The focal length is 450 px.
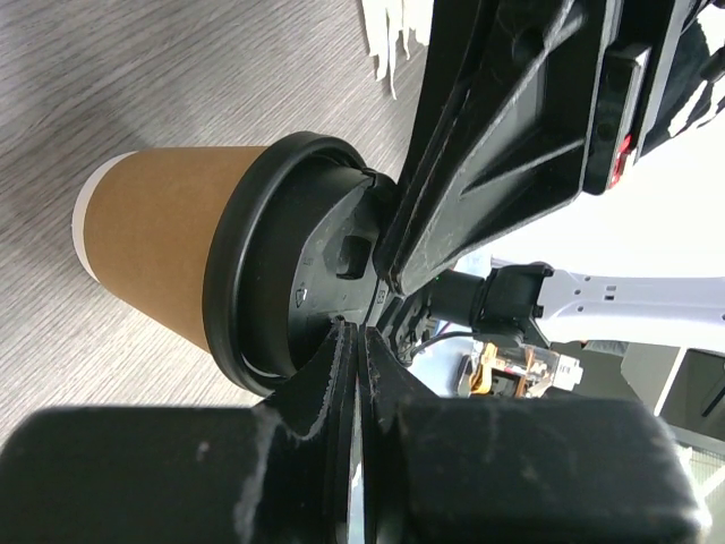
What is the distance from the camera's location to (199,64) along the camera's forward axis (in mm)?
198

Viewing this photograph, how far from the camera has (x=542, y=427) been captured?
3.3 centimetres

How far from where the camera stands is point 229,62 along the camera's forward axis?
0.212 metres

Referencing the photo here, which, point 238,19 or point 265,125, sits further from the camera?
point 265,125

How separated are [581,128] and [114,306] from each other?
193 mm

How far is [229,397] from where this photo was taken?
0.270 meters

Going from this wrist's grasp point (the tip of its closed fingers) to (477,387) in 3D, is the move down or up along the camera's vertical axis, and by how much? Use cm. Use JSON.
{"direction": "down", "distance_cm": 24.0}

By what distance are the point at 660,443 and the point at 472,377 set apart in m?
1.023

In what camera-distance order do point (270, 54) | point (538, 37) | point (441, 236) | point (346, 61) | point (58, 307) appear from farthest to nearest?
point (346, 61) > point (270, 54) > point (58, 307) > point (441, 236) > point (538, 37)

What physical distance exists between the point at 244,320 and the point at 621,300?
0.401 m

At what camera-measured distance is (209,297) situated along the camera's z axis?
116mm

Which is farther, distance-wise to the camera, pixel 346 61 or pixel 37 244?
pixel 346 61

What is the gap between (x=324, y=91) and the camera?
285mm

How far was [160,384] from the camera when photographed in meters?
0.220

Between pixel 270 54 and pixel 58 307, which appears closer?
pixel 58 307

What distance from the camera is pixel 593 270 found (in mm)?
791

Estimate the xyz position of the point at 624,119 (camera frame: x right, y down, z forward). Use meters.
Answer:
(0.083, -0.049, 0.139)

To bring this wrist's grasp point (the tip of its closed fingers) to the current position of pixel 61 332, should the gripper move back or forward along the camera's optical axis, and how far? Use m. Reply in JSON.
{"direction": "forward", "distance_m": 0.021}

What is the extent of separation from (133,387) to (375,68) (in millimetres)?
271

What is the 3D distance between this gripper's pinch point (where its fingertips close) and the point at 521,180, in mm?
81

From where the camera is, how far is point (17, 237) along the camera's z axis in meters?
0.150

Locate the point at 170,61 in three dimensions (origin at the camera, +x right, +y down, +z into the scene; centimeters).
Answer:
(-8.1, -8.9, 18.5)

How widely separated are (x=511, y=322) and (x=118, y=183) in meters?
0.409

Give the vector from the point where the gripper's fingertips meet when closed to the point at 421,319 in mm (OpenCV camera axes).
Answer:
(72, 34, 377)

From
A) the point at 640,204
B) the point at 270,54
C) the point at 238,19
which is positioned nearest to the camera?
the point at 238,19

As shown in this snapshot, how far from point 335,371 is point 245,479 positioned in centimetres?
6.7

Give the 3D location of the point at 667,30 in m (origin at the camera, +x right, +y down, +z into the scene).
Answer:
(0.088, -0.070, 0.127)
